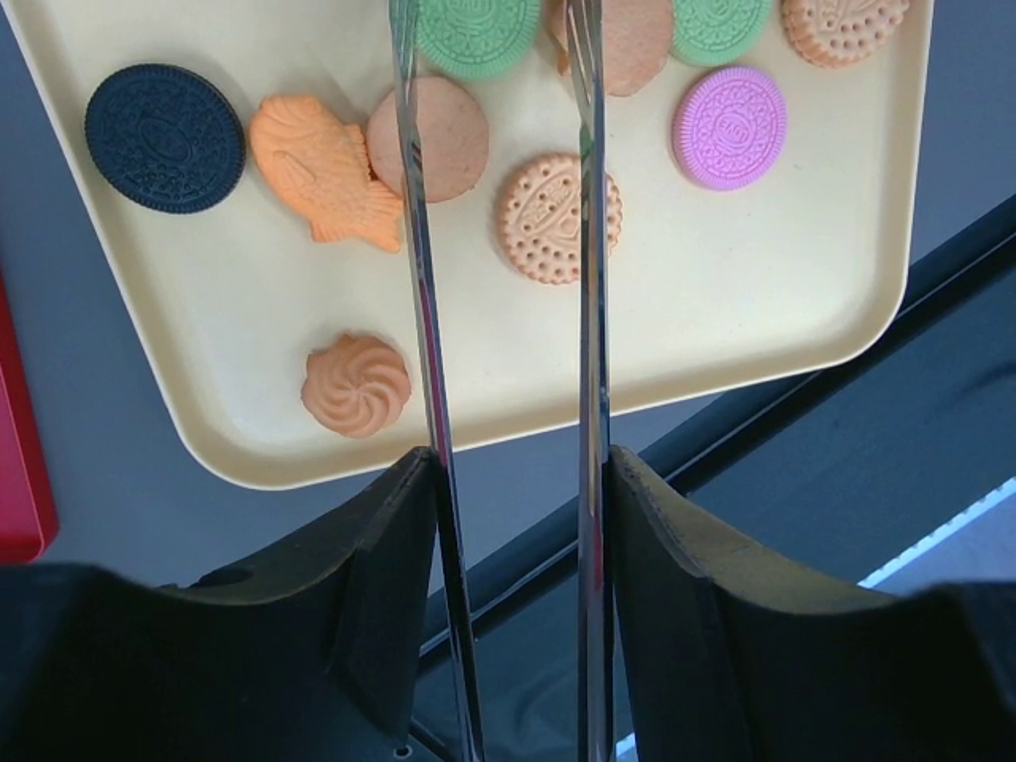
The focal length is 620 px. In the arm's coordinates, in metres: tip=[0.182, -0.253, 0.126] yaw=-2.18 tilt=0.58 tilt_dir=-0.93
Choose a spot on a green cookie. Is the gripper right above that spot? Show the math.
Green cookie: pixel (715, 30)
Where the gripper would land: (467, 341)
Offset right in the image ~ 0.091 m
Offset up in the image ~ 0.114 m
Image right, in the arm's axes = (cos(yaw), sin(yaw)) = (cos(-2.18), sin(-2.18)) = (-0.572, -0.820)
Image up, in the arm's axes = (-sin(yaw), cos(yaw)) = (0.820, -0.572)
Move = offset right * image right + offset up * image up = 0.091 * (-0.572, -0.820) + 0.114 * (0.820, -0.572) = (0.041, -0.140) m
Goal = tip + move = (0.182, -0.253) + (0.041, -0.140) = (0.223, -0.393) m
Distance to move = sqrt(0.041**2 + (-0.140)**2) = 0.146 m
Lined up (within 0.02 m)? 0.146 >= 0.02, so no
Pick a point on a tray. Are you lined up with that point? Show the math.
Tray: pixel (764, 281)
Where the gripper would land: (467, 341)
Offset right in the image ~ 0.130 m
Offset up in the image ~ 0.020 m
Image right, in the arm's axes = (cos(yaw), sin(yaw)) = (cos(-2.18), sin(-2.18)) = (-0.572, -0.820)
Image up, in the arm's axes = (-sin(yaw), cos(yaw)) = (0.820, -0.572)
Move = offset right * image right + offset up * image up = 0.130 * (-0.572, -0.820) + 0.020 * (0.820, -0.572) = (-0.058, -0.118) m
Goal = tip + move = (0.182, -0.253) + (-0.058, -0.118) = (0.124, -0.371) m
Distance to move = sqrt((-0.058)**2 + (-0.118)**2) = 0.131 m
Lined up (within 0.02 m)? 0.131 >= 0.02, so no
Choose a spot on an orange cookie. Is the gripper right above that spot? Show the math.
Orange cookie: pixel (834, 32)
Where the gripper would land: (467, 341)
Offset right in the image ~ 0.137 m
Offset up in the image ~ 0.114 m
Image right, in the arm's axes = (cos(yaw), sin(yaw)) = (cos(-2.18), sin(-2.18)) = (-0.572, -0.820)
Image up, in the arm's axes = (-sin(yaw), cos(yaw)) = (0.820, -0.572)
Move = offset right * image right + offset up * image up = 0.137 * (-0.572, -0.820) + 0.114 * (0.820, -0.572) = (0.015, -0.178) m
Goal = tip + move = (0.182, -0.253) + (0.015, -0.178) = (0.197, -0.431) m
Distance to move = sqrt(0.015**2 + (-0.178)**2) = 0.179 m
Lined up (within 0.02 m)? 0.179 >= 0.02, so no
